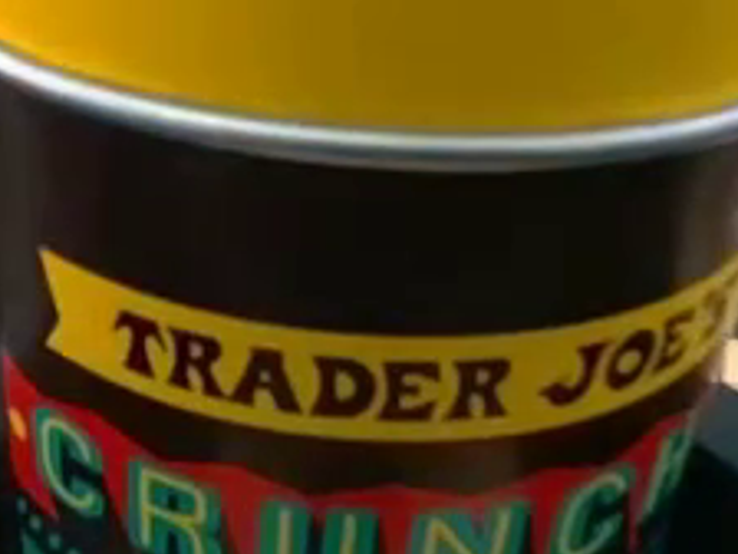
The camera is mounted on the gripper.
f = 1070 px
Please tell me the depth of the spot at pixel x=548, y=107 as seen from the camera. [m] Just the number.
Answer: 0.046
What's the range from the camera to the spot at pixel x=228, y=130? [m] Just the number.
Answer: 0.045
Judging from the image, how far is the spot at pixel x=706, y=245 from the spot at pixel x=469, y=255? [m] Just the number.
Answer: 0.014
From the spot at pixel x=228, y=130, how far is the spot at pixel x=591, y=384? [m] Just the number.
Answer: 0.024
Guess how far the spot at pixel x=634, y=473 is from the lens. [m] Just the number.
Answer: 0.065
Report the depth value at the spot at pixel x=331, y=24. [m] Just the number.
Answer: 0.043
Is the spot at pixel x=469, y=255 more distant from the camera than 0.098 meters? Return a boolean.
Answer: false
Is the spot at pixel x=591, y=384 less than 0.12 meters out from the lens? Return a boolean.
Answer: true
